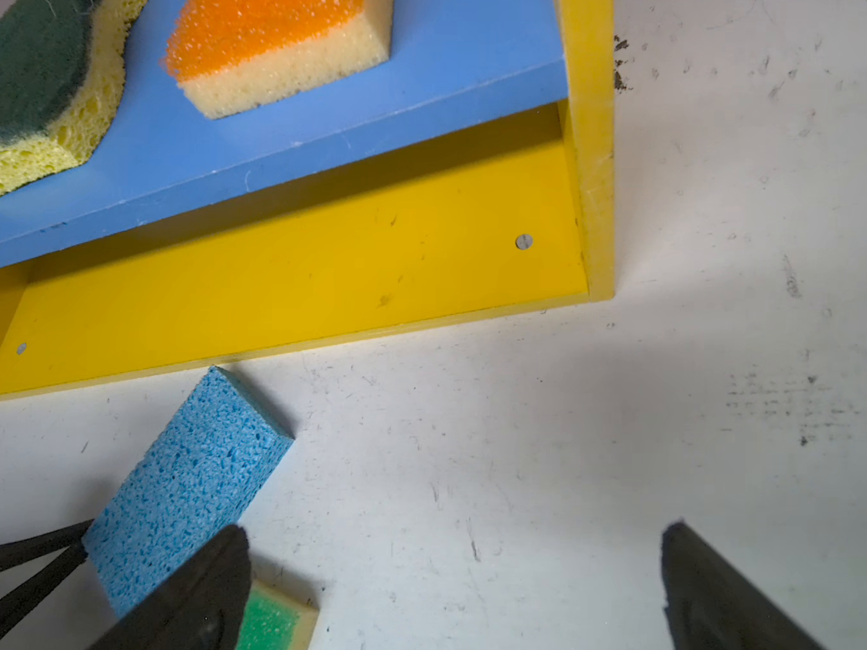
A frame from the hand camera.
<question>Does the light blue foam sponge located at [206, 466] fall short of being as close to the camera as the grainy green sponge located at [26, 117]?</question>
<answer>Yes</answer>
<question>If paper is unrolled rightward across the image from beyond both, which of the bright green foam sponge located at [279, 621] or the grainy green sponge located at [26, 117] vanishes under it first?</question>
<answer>The grainy green sponge</answer>
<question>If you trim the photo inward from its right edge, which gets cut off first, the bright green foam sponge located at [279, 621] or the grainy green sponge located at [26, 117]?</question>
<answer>The bright green foam sponge</answer>
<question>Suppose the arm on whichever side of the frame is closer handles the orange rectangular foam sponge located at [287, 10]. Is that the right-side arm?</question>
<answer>No</answer>
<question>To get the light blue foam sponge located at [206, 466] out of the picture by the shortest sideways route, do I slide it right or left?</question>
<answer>Left</answer>
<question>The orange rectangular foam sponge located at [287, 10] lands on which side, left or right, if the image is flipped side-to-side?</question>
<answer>Right</answer>
